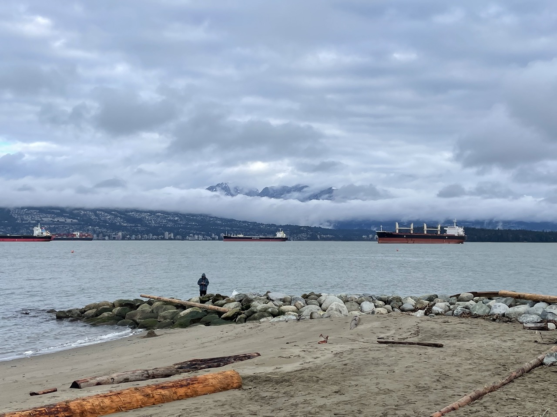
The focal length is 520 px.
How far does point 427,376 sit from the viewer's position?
301 inches

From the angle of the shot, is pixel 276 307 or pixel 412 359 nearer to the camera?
pixel 412 359

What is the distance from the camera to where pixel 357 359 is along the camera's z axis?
352 inches

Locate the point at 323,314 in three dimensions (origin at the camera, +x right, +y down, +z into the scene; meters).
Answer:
(1.33, 3.11, 15.18)

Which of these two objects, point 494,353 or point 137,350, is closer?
point 494,353

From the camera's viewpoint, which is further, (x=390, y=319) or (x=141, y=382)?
(x=390, y=319)

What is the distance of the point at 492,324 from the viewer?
12891 millimetres

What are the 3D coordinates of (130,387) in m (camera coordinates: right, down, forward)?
(-2.00, 2.43, 7.04)

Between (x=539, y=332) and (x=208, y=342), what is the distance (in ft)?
25.2

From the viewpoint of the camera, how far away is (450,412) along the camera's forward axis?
19.3 feet

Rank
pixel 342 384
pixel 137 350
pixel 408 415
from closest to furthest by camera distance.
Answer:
pixel 408 415
pixel 342 384
pixel 137 350

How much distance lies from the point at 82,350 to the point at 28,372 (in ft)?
9.39

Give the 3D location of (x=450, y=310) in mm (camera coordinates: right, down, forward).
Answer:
(5054, 2997, 15258)

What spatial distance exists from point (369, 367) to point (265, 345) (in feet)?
11.9

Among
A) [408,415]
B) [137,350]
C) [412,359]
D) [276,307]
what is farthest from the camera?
[276,307]

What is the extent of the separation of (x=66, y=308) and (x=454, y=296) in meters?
18.0

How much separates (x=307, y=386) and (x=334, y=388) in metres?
0.41

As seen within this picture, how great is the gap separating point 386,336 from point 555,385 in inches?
179

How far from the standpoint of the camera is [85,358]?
1255 cm

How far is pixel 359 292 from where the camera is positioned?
33625 mm

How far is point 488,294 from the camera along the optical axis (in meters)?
18.1

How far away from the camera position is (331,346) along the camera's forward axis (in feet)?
34.3

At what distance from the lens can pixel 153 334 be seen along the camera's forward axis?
15336mm
